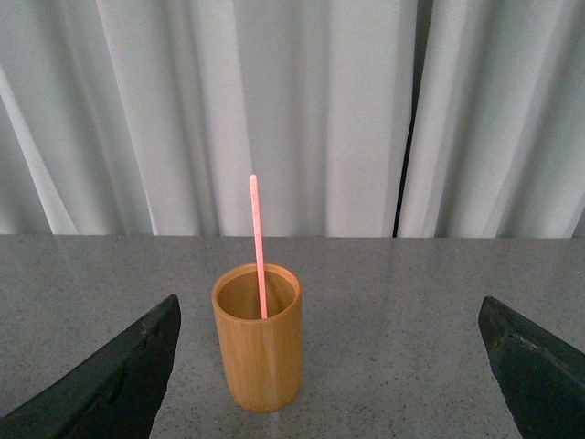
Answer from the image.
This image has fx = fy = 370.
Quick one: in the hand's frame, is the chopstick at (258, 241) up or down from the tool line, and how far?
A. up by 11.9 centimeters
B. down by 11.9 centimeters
B. down by 11.9 centimeters
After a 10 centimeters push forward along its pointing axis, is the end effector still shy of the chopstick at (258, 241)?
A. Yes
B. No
A. Yes
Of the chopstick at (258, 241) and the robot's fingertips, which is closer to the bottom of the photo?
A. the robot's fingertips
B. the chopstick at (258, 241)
A. the robot's fingertips
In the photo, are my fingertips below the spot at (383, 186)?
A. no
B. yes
B. yes
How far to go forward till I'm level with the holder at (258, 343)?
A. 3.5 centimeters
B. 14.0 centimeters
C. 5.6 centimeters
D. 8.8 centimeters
B. 14.0 centimeters
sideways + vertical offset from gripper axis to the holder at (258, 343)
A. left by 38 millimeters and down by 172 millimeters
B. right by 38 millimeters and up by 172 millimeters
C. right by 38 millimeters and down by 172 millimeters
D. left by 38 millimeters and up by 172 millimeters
A. left by 38 millimeters and down by 172 millimeters
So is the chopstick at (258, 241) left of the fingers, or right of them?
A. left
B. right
A. left
